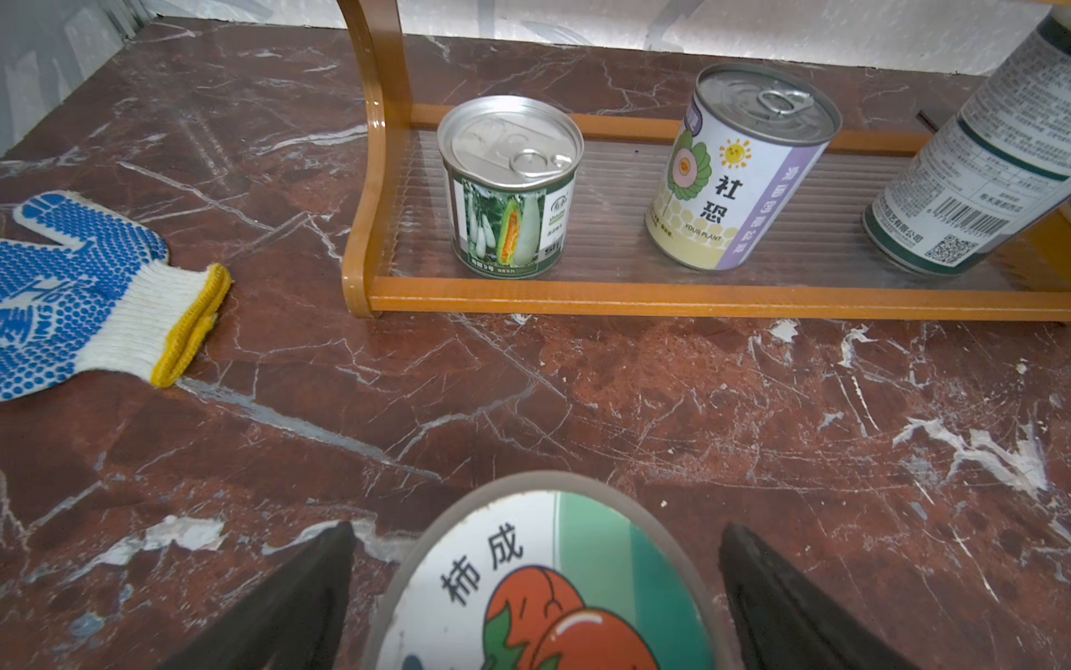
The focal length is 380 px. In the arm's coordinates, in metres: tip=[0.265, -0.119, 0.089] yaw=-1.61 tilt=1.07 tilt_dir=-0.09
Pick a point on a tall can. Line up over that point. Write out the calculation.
Tall can: at (976, 168)
Where the gripper would land: (533, 545)
Error right in the picture ≈ 0.254 m
Error up in the picture ≈ 0.181 m
Picture right, in the arm's axes = (cos(yaw), sin(yaw)) = (cos(-1.61), sin(-1.61)) = (-0.039, -0.999)
Picture up, in the arm's axes = (-sin(yaw), cos(yaw)) = (0.999, -0.039)
Move = error right × picture right + error up × picture up = 0.254 × (-0.039, -0.999) + 0.181 × (0.999, -0.039) = (0.171, -0.261) m
New position = tip + move = (0.265, -0.119) + (0.171, -0.261) = (0.436, -0.380) m
Length of the move = √(0.171² + (-0.261)²) = 0.312 m
Lined up already (within 0.02 m)? 0.312 ≥ 0.02, so no
